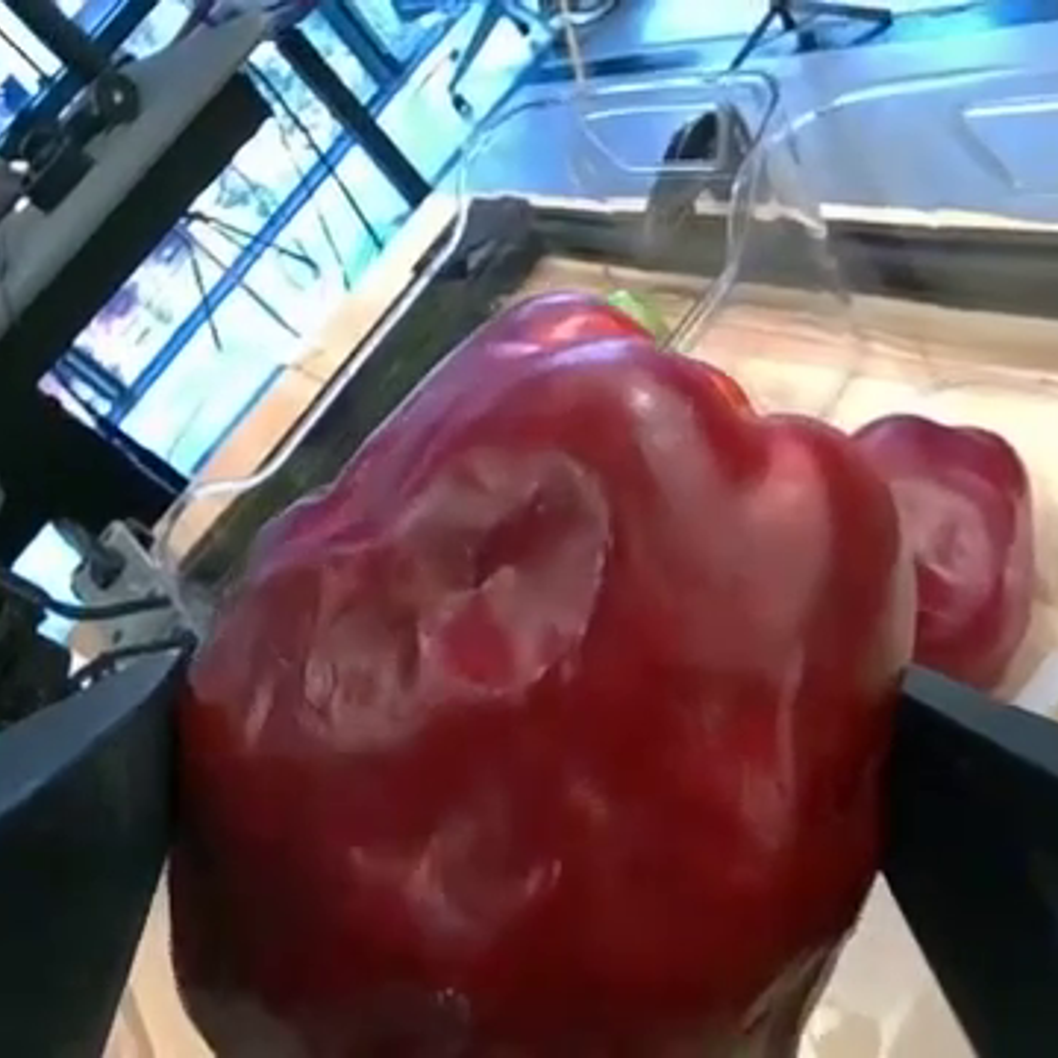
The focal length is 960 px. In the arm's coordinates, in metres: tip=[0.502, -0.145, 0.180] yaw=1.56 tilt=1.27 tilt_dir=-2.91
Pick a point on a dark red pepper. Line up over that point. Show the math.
Dark red pepper: pixel (568, 677)
Going straight down, the gripper lands at: (533, 694)
Offset right in the image ~ 0.014 m
Offset up in the image ~ -0.016 m
Image right, in the arm's axes = (cos(yaw), sin(yaw)) = (cos(1.56), sin(1.56)) = (0.011, 1.000)
Image up, in the arm's axes = (-sin(yaw), cos(yaw)) = (-1.000, 0.011)
Move = offset right * image right + offset up * image up = 0.014 * (0.011, 1.000) + (-0.016) * (-1.000, 0.011) = (0.016, 0.014) m
New position = tip + move = (0.502, -0.145) + (0.016, 0.014) = (0.518, -0.131) m
Distance to move = sqrt(0.016**2 + 0.014**2) = 0.021 m
Lined up before the move (within 0.02 m)? 0.021 >= 0.02, so no
